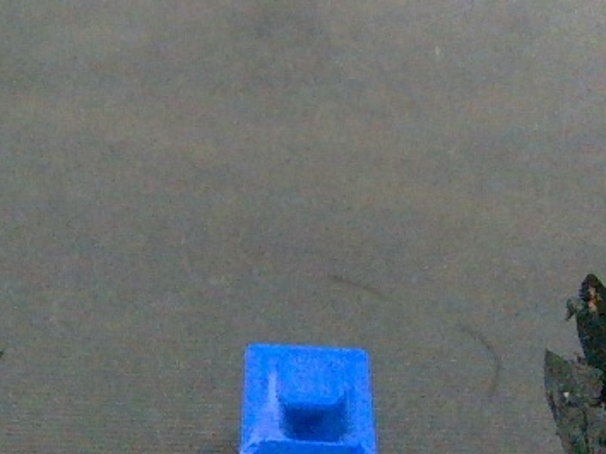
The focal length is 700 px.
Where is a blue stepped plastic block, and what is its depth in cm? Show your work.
Position in the image: (307, 413)
Endpoints: (242, 439), (375, 439)
Apparent span = 375 - 242 = 133 px
True span ~ 4.4 cm
Depth = focal length * true span / apparent span = 700 * 4.4 / 133 = 23.2 cm
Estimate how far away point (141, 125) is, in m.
0.481
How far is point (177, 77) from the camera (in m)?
0.528
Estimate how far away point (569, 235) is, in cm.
39.1
